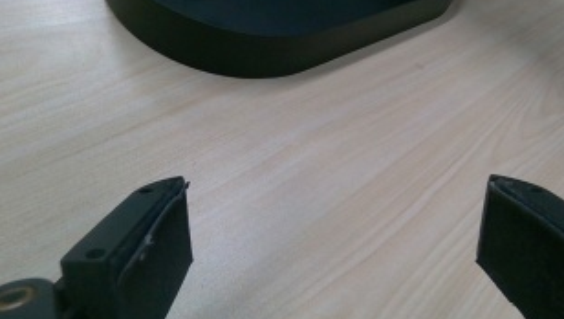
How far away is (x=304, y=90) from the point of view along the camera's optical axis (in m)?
0.226

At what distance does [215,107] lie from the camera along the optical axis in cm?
20.3

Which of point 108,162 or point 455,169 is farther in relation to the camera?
point 455,169

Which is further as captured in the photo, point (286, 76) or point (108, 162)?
point (286, 76)

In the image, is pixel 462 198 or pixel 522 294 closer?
pixel 522 294

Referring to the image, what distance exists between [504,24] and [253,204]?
0.298 metres

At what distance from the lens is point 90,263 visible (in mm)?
63

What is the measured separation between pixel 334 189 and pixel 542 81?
22.5cm

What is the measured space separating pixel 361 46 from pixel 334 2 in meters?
0.046

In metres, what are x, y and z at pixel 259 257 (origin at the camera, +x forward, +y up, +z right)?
(0.162, -0.040, -0.009)

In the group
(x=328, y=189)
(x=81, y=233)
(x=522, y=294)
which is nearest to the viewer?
(x=522, y=294)

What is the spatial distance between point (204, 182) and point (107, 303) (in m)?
0.112

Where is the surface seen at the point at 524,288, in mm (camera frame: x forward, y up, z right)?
(80, -27, 51)

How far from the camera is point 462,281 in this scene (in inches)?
7.11

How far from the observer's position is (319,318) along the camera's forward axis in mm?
154

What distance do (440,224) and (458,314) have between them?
4.4 centimetres

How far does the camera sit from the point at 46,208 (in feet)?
0.500

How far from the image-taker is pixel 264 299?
6.02 inches

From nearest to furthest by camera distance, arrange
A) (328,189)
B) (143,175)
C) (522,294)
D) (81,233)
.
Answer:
(522,294) → (81,233) → (143,175) → (328,189)

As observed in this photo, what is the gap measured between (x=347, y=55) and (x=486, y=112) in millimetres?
101

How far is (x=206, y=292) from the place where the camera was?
0.149m

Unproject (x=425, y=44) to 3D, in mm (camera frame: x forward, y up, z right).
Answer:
(288, 83, 105)

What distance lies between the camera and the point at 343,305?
0.524ft
